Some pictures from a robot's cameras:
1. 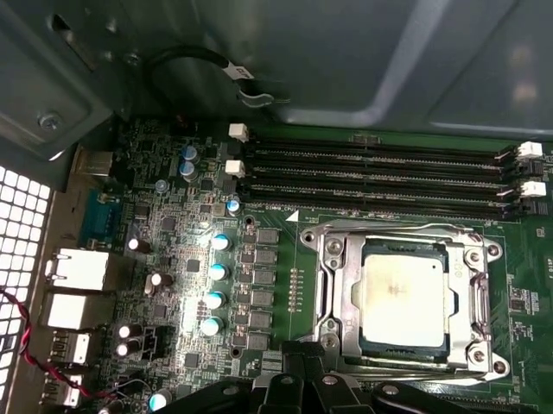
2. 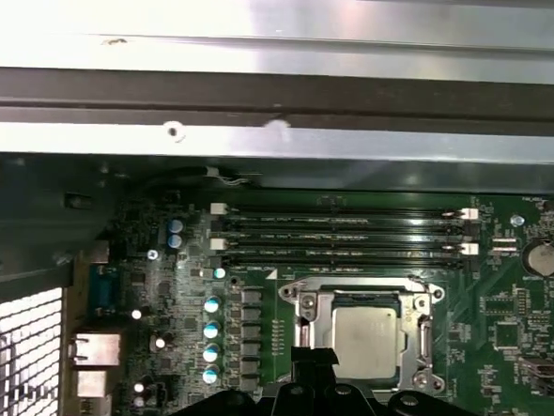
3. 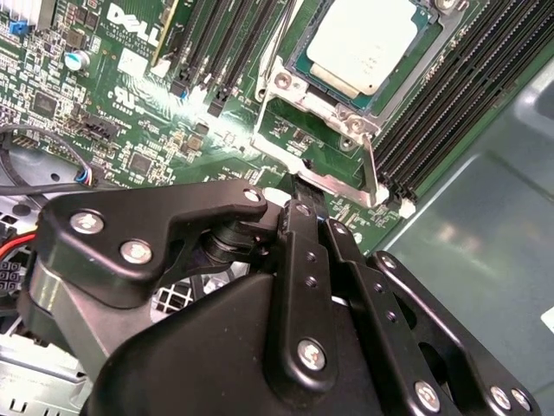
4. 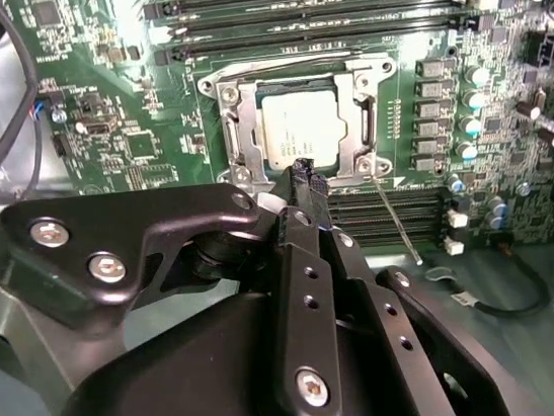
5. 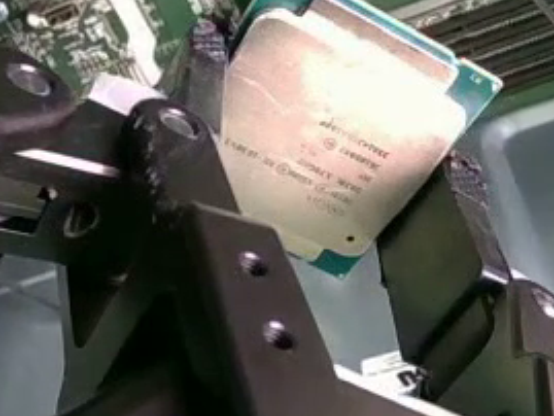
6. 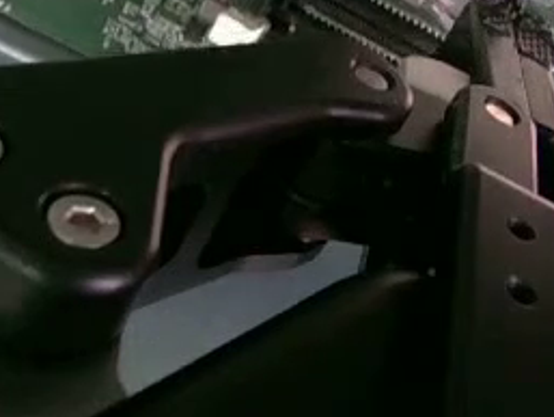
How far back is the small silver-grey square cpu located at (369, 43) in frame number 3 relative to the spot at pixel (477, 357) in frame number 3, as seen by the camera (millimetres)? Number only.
73
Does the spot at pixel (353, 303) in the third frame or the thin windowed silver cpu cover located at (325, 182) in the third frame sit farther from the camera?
thin windowed silver cpu cover located at (325, 182) in the third frame
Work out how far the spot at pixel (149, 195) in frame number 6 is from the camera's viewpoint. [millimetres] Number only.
80
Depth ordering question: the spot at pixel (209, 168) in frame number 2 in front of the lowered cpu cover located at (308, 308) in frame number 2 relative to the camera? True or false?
true
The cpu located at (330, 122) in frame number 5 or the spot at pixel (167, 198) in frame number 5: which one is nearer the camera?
spot at pixel (167, 198) in frame number 5
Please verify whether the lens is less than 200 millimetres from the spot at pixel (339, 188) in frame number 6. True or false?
true
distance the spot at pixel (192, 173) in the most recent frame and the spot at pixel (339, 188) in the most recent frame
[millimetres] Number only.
24
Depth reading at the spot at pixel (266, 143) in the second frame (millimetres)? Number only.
83
